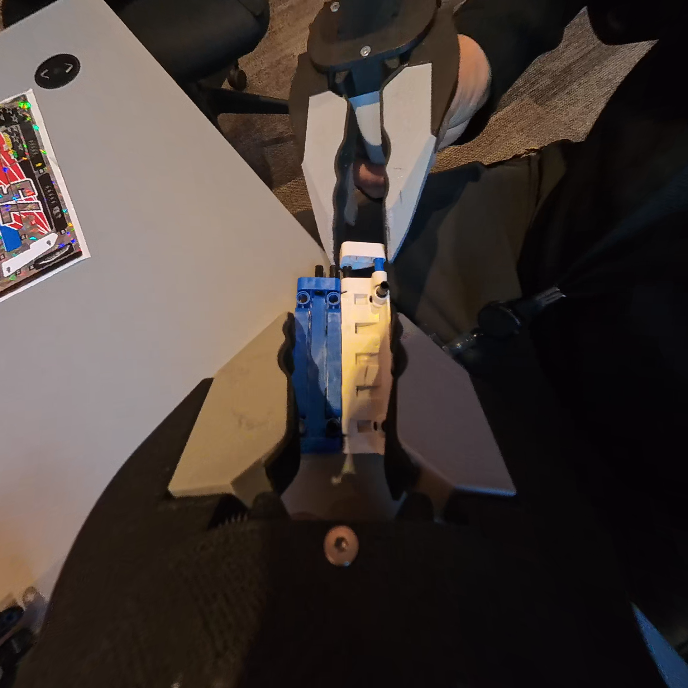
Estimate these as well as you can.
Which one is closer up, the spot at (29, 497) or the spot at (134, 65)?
The spot at (29, 497).
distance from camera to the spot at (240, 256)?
About 17.1cm.
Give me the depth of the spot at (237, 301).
About 16.4cm.
